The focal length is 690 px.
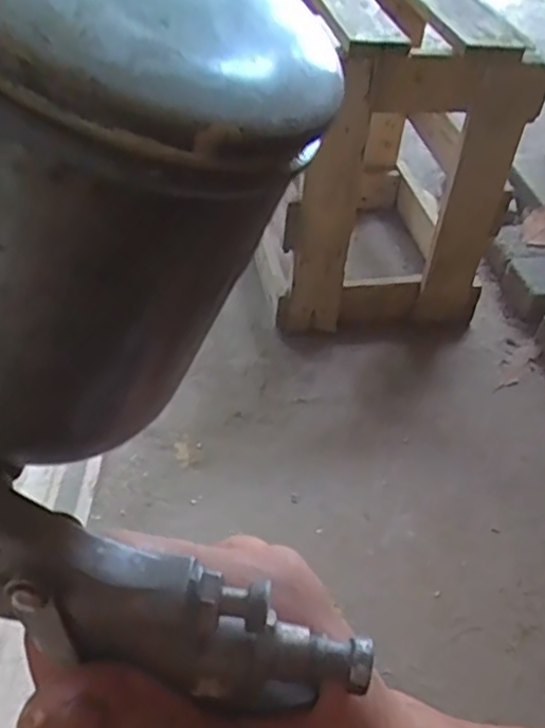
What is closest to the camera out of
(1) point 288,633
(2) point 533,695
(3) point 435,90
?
(1) point 288,633

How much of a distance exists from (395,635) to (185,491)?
0.958 ft

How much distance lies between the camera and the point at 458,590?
0.767 meters

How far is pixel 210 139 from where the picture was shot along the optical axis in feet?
0.352

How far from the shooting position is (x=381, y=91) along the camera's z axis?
800 mm

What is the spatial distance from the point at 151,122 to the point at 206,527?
29.02 inches

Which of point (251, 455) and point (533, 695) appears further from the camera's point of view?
point (251, 455)

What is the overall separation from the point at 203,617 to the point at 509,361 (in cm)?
97.8

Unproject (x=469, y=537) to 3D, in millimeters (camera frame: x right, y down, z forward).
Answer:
(237, 209, 827)

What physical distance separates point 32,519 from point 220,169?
0.089 meters

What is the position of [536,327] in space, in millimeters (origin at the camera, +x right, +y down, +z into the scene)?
(420, -57, 1092)

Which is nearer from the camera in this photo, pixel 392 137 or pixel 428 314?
pixel 428 314

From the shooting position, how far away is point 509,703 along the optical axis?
68.2 cm

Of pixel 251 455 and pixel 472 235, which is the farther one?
pixel 472 235

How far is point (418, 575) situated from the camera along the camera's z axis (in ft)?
2.546

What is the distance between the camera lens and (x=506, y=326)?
3.650ft

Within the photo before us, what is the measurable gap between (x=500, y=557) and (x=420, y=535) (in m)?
0.094

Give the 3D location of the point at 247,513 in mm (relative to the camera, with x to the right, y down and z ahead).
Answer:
(-30, 175, 812)

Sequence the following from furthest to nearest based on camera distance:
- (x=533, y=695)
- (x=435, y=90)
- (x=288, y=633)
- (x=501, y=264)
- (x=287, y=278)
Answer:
(x=501, y=264), (x=287, y=278), (x=435, y=90), (x=533, y=695), (x=288, y=633)

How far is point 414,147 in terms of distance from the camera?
1379mm

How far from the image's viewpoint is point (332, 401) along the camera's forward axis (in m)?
0.982

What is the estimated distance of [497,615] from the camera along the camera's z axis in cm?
74.9

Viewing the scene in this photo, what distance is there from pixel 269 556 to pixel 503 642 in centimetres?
63.1
